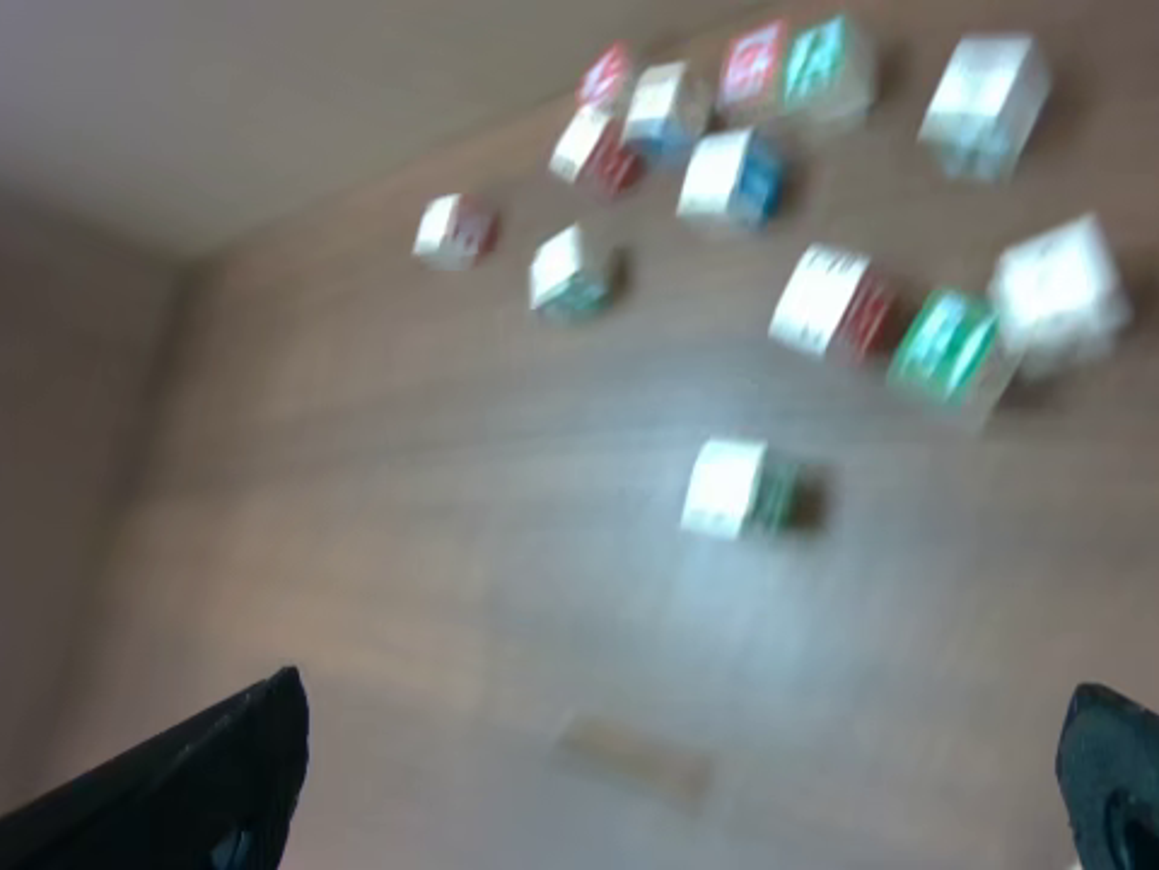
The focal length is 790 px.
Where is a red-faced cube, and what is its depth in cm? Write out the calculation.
Location: (839, 300)
Endpoints: (785, 290), (889, 319)
Size in pixels = sqrt((889 - 785)^2 + (319 - 290)^2) = 108 px
Actual size ≈ 4.4 cm
Depth = focal length * actual size / size in pixels = 790 * 4.4 / 108 = 32.2 cm
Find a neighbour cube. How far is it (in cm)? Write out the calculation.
Location: (730, 192)
Endpoints: (686, 178), (781, 178)
Size in pixels = 781 - 686 = 95 px
Actual size ≈ 4.6 cm
Depth = focal length * actual size / size in pixels = 790 * 4.6 / 95 = 38.3 cm
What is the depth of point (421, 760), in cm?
43.0
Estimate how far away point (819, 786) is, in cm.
29.3
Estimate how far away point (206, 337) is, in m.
0.80
